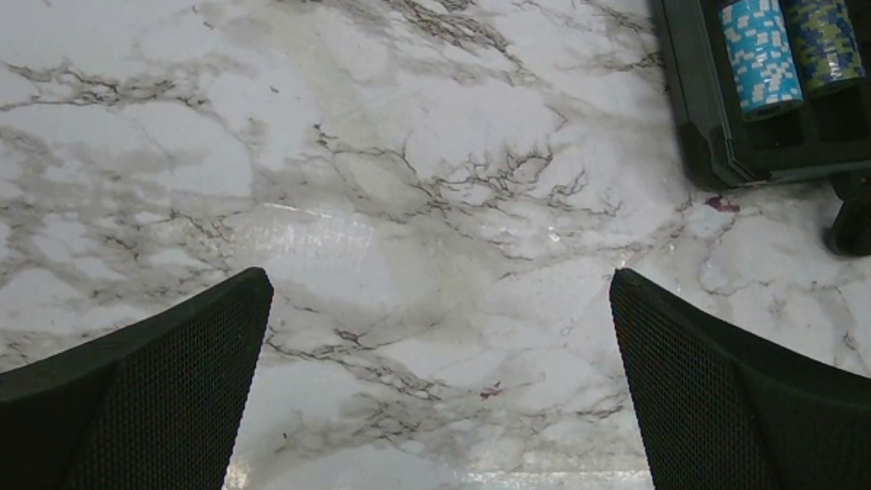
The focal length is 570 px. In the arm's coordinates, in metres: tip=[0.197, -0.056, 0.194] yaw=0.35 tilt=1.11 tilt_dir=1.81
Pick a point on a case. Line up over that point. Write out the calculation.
Case: pixel (860, 137)
Where the gripper would land: (378, 312)
Offset right in the picture: about 0.302 m
Offset up in the picture: about 0.112 m
Picture right, in the arm's axes = (cos(yaw), sin(yaw)) = (cos(0.35), sin(0.35)) = (0.939, 0.343)
Picture up, in the arm's axes = (-sin(yaw), cos(yaw)) = (-0.343, 0.939)
Move = offset right * picture right + offset up * picture up = 0.302 * (0.939, 0.343) + 0.112 * (-0.343, 0.939) = (0.245, 0.209) m
Target = tip + move = (0.197, -0.056) + (0.245, 0.209) = (0.442, 0.153) m
Distance to move = sqrt(0.245^2 + 0.209^2) = 0.322 m
Already lined up (within 0.02 m)? 0.322 >= 0.02, so no
